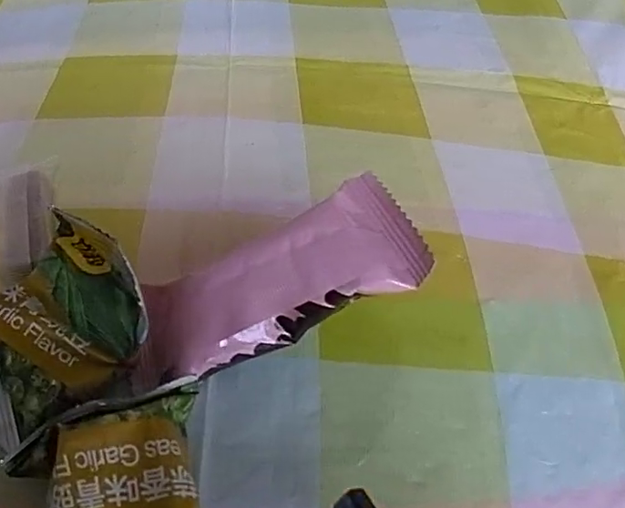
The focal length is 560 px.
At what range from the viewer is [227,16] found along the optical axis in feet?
0.935

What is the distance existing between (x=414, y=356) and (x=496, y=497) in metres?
0.048

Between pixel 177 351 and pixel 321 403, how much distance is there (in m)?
0.042

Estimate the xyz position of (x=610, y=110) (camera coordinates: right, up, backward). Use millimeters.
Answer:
(164, 82, -267)

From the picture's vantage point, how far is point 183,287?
0.460 ft

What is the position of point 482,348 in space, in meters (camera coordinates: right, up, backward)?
(0.055, -0.027, -0.173)

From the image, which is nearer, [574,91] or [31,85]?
[31,85]

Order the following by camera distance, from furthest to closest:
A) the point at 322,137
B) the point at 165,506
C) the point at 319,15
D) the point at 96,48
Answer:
the point at 319,15, the point at 96,48, the point at 322,137, the point at 165,506

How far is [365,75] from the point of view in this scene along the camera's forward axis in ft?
0.864

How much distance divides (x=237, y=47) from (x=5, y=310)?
191 millimetres

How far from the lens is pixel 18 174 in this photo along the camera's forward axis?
178 millimetres

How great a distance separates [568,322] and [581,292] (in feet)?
0.060

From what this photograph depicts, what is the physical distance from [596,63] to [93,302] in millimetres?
300

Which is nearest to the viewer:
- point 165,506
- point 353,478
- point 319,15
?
point 165,506

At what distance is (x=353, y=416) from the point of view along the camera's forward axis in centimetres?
15.0

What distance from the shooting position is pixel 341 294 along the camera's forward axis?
5.44 inches

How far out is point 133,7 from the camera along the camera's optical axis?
11.16 inches

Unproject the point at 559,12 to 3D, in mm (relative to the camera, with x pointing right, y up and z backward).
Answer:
(161, 153, -304)

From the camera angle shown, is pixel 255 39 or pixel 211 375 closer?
pixel 211 375

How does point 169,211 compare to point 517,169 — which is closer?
point 169,211

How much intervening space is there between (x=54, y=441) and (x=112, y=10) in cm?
25.2

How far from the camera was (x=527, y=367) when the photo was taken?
17.1cm

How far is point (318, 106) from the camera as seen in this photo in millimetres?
243
